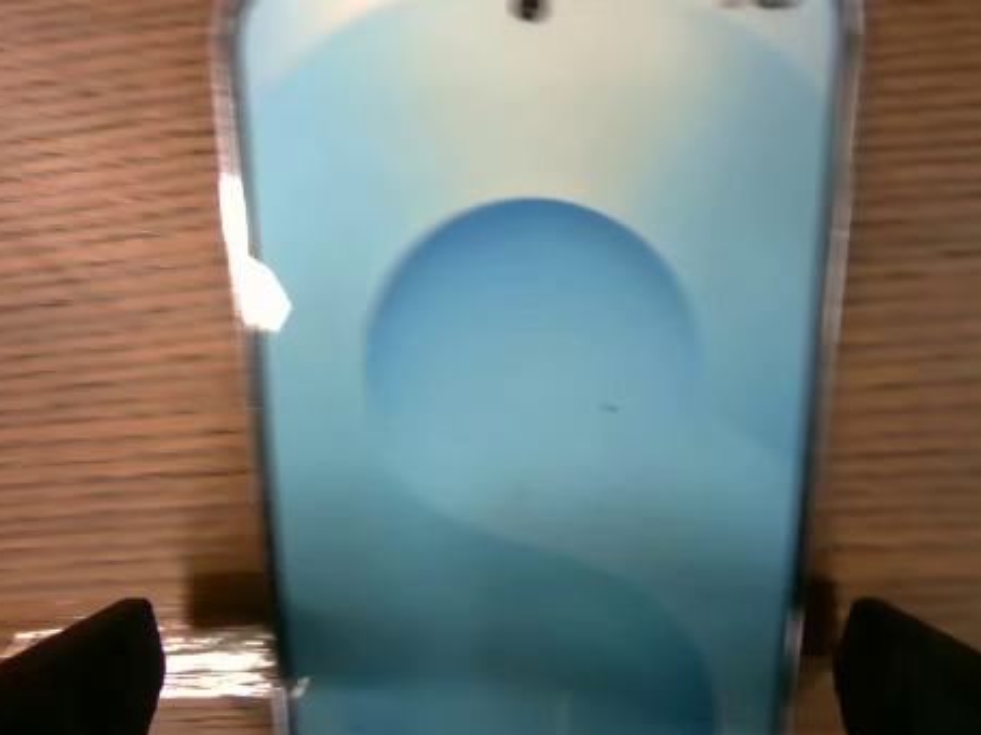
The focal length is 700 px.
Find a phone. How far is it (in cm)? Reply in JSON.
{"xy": [535, 203], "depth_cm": 8.1}
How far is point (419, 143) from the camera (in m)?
0.080
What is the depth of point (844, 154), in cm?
8.6
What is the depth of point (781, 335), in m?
0.084
